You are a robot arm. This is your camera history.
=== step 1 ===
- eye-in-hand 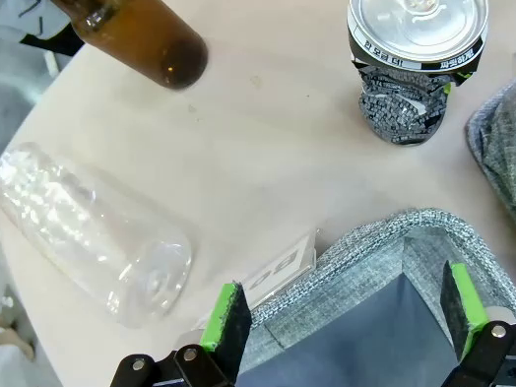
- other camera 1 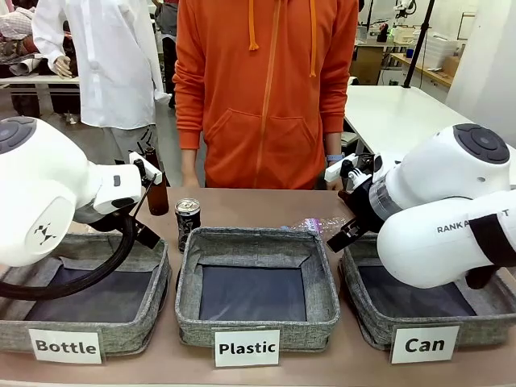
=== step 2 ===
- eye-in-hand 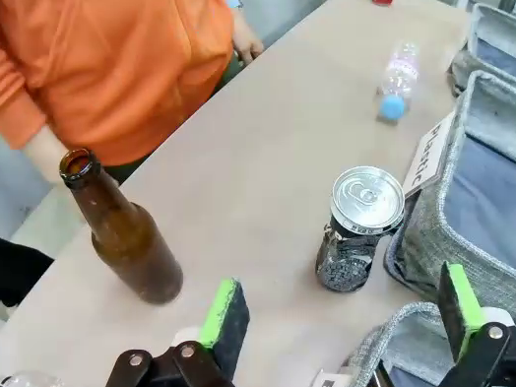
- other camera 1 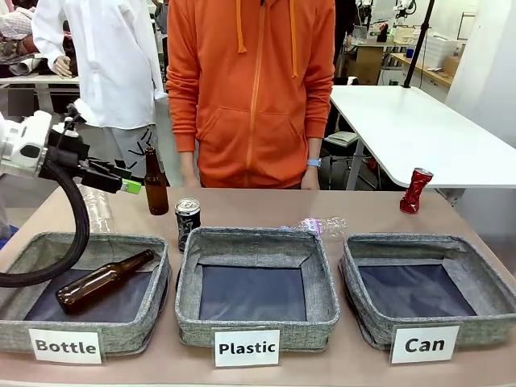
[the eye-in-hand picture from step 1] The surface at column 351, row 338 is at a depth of 22.5 centimeters.
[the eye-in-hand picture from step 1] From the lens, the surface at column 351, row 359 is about 22.4 centimeters away.
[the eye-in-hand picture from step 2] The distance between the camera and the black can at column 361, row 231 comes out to 24.3 centimeters.
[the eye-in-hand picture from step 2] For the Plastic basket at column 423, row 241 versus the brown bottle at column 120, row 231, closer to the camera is the brown bottle.
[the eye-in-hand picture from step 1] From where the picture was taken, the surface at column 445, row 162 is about 21.9 centimeters away.
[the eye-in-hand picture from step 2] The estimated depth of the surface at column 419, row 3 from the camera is 69.8 centimeters.
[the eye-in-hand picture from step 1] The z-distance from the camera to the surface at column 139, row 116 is 30.7 centimeters.
